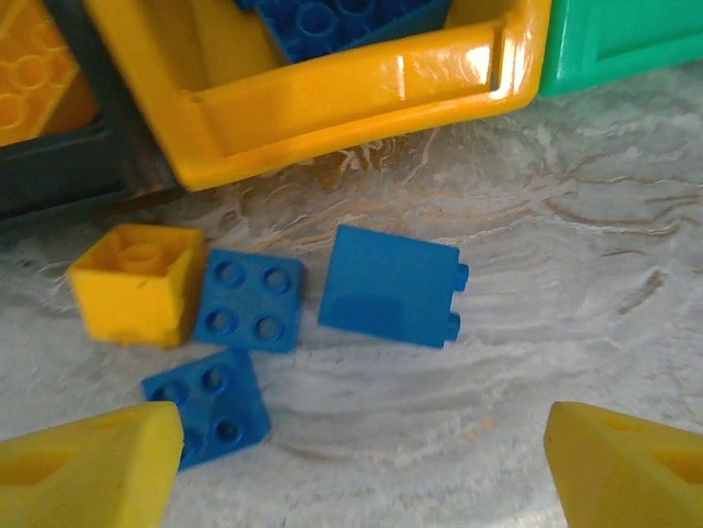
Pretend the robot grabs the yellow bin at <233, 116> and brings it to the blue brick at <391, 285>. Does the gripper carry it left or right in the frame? right
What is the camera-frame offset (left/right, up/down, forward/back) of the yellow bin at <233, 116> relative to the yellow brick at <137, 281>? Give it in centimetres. right by 3.1 / up by 4.9 / back by 0.5
